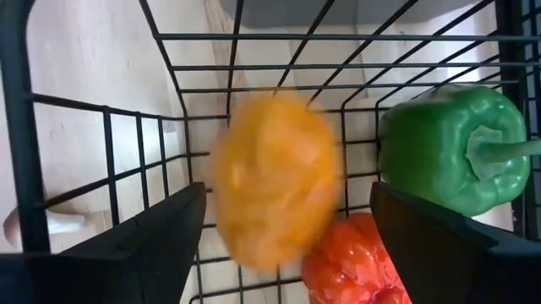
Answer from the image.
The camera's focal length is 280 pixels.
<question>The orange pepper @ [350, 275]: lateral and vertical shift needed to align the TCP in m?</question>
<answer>0.035 meters to the right; 0.063 meters down</answer>
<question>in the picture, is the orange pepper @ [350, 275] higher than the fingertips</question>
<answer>no</answer>
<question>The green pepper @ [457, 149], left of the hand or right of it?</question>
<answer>right</answer>
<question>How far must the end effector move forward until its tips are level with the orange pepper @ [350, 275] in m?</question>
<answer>approx. 0.022 meters</answer>
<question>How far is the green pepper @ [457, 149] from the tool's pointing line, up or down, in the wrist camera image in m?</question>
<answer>0.007 meters up</answer>
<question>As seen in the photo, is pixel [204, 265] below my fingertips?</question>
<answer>yes</answer>
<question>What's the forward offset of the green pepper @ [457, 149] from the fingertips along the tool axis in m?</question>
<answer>approx. 0.037 meters</answer>
